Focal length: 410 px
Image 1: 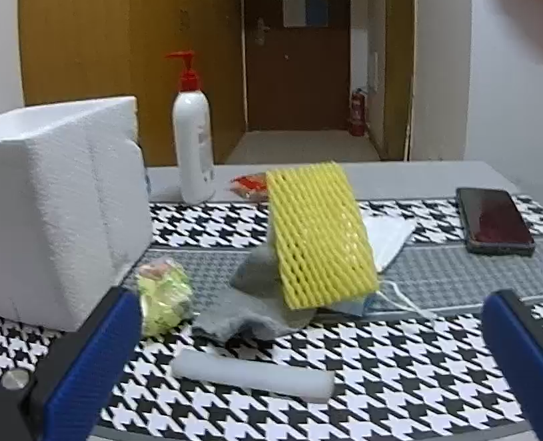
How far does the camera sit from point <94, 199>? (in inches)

12.2 inches from the camera.

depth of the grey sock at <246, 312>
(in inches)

Maybe 10.6 inches.

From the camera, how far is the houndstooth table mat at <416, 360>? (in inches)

It's roughly 10.4 inches from the lens.

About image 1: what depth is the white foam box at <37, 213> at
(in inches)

I'd estimate 10.6 inches.

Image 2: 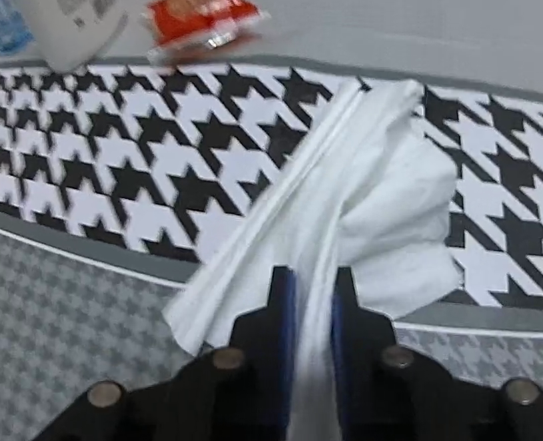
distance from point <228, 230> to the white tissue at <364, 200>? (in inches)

approx 2.5 inches

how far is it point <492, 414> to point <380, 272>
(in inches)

approx 2.8 inches

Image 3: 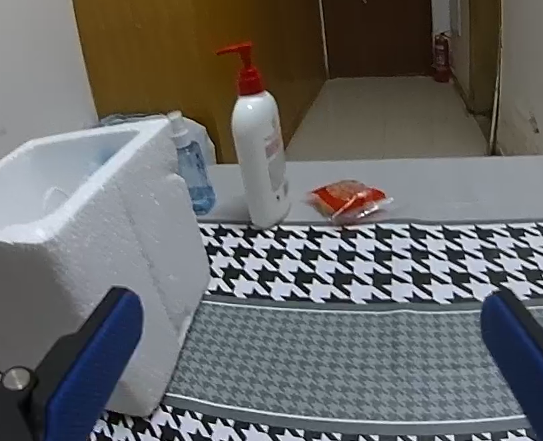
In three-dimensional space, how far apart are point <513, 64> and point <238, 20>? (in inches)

~50.6 inches

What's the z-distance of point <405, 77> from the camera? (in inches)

Looks like 140.1 inches.

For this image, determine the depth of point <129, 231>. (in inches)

Roughly 10.0 inches.

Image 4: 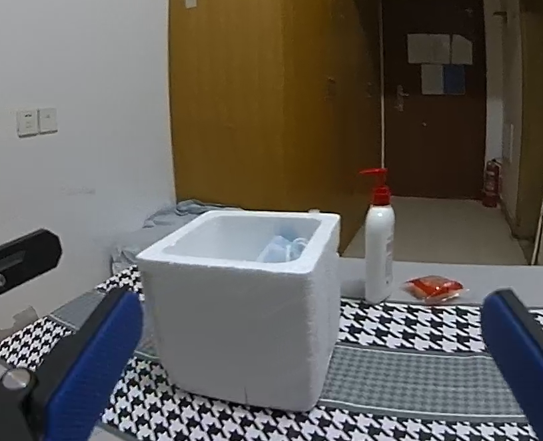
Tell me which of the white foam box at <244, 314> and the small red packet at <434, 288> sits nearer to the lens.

The closer one is the white foam box.

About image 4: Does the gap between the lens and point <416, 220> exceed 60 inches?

Yes

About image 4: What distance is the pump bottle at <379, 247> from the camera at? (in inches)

I'd say 22.1 inches.

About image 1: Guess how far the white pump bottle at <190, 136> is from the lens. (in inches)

Somewhere near 19.6 inches.

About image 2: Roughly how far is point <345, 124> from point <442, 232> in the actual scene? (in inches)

It's about 2.2 inches.

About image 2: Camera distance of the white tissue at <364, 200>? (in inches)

It's about 4.9 inches away.

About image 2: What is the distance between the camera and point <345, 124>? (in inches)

That's 5.7 inches.

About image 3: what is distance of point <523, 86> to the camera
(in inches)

Point <523, 86> sits about 55.6 inches away.

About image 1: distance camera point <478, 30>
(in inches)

45.7 inches.

